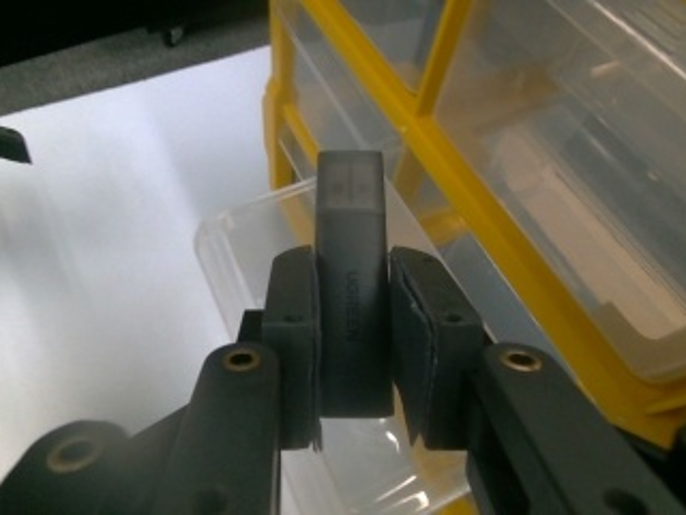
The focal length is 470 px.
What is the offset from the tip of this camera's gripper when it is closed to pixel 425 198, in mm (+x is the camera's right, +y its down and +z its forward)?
(36, -33, 102)

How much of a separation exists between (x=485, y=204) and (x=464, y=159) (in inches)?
0.77

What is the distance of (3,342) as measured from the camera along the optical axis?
0.328m

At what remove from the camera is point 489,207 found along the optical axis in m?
0.164

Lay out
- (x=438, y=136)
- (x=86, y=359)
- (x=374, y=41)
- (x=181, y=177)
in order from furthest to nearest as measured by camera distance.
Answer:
1. (x=181, y=177)
2. (x=86, y=359)
3. (x=374, y=41)
4. (x=438, y=136)

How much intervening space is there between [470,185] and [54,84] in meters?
1.542

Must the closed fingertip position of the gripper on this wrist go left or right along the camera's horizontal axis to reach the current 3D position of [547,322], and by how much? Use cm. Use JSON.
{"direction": "right", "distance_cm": 6.4}

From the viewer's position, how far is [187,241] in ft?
1.267

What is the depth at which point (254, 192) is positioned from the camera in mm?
418

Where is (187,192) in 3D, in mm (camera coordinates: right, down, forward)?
(-140, -59, 411)

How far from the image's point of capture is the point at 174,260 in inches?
14.81

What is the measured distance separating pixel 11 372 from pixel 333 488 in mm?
301

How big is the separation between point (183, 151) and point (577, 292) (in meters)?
0.378

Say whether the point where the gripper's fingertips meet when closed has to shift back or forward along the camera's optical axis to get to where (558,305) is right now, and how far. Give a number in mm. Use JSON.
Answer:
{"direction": "forward", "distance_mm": 35}

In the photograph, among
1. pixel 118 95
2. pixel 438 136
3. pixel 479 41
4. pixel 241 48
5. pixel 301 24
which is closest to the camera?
pixel 479 41

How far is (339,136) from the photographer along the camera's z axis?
0.257 metres

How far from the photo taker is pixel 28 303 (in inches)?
13.55

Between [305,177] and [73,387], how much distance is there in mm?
222

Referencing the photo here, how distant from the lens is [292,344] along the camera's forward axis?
0.071 meters

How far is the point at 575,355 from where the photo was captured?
0.146 metres

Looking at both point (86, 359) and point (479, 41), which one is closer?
point (479, 41)

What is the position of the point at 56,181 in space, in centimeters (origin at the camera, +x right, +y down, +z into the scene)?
(-25.9, -6.9, 40.2)

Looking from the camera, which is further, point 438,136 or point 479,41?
point 438,136

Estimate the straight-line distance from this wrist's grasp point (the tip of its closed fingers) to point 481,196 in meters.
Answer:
0.076

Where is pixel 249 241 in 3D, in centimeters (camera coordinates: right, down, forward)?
(-3.4, -0.6, 16.7)

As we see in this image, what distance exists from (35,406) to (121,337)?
0.234 feet

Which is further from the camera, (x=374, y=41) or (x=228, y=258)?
(x=374, y=41)
